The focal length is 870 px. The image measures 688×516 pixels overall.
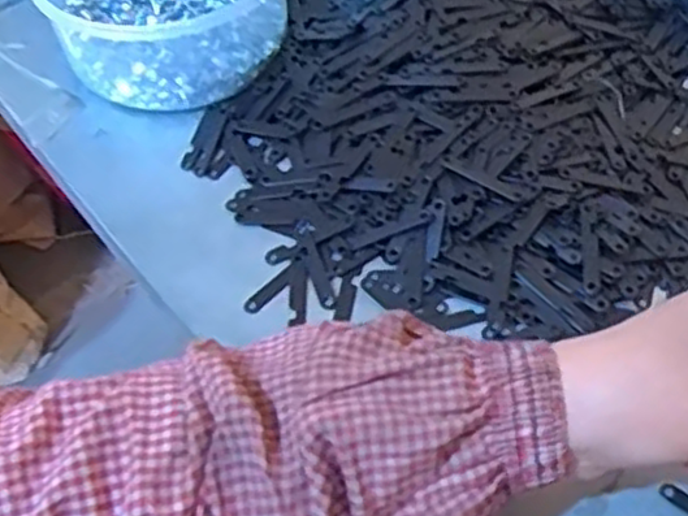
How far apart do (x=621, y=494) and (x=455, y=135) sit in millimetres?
216

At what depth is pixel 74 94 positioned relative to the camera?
21.98 inches

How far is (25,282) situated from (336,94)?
1.112 meters

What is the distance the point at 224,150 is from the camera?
0.522m

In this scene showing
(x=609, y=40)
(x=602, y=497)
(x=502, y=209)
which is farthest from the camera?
(x=609, y=40)

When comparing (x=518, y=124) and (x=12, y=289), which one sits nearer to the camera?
(x=518, y=124)

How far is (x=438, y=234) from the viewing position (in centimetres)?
45.6

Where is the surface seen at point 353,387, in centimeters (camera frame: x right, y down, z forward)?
(0.4, 4.6, 30.6)

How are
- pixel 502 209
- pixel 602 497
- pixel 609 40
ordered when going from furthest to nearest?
pixel 609 40 > pixel 502 209 > pixel 602 497

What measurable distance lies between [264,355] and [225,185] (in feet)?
0.591

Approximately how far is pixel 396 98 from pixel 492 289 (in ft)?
0.468

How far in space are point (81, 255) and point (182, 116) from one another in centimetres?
105.9

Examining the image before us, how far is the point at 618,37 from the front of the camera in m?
0.538

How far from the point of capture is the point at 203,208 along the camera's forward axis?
1.618 feet

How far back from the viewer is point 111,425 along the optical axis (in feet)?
1.050

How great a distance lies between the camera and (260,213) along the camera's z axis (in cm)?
48.8

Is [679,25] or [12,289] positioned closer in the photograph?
[679,25]

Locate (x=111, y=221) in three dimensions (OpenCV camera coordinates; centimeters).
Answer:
(-12.8, -2.0, 50.0)

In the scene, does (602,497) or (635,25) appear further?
(635,25)

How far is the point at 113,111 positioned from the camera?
54.8 cm

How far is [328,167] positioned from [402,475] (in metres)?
0.235

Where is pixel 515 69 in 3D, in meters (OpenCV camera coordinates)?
(0.104, -0.114, 0.513)

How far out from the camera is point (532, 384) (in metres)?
0.308
